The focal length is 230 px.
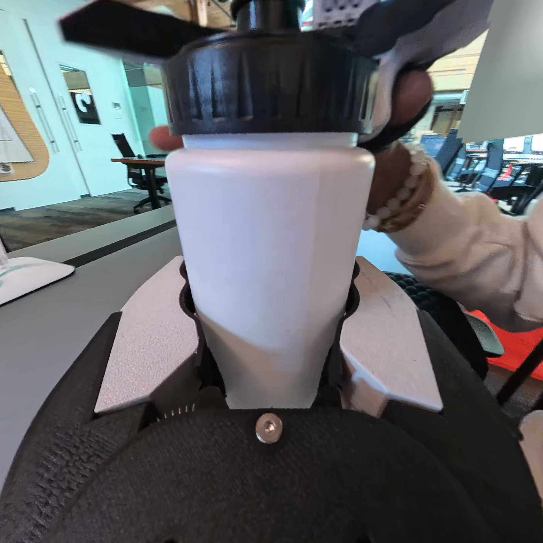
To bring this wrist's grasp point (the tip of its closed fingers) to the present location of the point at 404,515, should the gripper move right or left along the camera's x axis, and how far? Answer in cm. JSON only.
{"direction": "right", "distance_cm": 2.3}

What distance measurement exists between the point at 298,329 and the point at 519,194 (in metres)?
3.993

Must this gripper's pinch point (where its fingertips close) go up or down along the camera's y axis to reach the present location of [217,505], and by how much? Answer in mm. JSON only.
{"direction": "down", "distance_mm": 50}

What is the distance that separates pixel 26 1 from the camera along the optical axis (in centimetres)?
313.6

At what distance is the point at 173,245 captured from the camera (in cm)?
48.5

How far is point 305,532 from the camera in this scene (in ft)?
0.121

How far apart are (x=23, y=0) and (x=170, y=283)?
19.100ft

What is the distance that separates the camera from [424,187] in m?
0.181

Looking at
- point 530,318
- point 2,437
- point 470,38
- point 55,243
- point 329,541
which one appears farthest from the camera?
point 55,243

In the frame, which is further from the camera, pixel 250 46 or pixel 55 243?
pixel 55 243

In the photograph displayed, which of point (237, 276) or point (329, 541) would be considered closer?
point (329, 541)

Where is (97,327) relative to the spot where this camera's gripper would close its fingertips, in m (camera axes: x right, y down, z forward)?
(-0.204, 0.076, 0.124)

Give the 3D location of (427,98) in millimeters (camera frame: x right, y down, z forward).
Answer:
(58, -65, 85)

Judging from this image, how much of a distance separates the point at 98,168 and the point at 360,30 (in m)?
5.682

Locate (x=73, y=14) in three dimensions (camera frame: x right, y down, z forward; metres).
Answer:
(-0.069, -0.089, 0.079)

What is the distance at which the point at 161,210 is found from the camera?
754mm

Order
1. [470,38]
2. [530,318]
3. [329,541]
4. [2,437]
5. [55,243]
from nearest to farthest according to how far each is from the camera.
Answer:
[329,541], [470,38], [2,437], [530,318], [55,243]

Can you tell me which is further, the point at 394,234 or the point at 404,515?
the point at 394,234

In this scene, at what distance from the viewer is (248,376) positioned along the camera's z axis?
9.2 cm

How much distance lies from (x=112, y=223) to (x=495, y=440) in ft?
2.514

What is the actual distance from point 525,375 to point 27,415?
1020 millimetres

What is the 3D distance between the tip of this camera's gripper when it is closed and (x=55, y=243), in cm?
59.2

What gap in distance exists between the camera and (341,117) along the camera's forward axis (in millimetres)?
55

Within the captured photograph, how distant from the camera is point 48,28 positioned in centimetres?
337.7

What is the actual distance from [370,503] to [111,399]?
0.203ft

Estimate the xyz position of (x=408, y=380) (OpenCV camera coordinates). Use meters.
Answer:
(0.038, 0.030, 0.062)

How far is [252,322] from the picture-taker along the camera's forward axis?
0.076m
